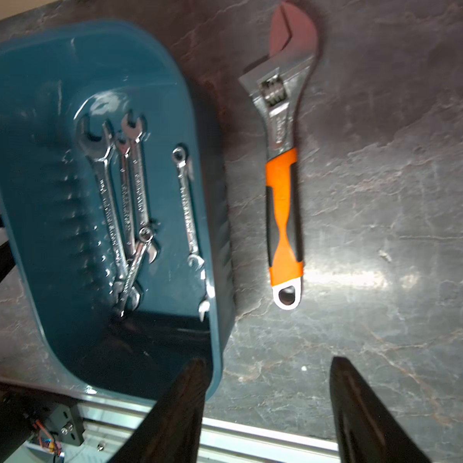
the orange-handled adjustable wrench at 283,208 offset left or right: 0.012 m to the right
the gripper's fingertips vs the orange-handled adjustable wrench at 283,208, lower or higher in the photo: lower
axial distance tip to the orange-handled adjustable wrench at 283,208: 0.116 m
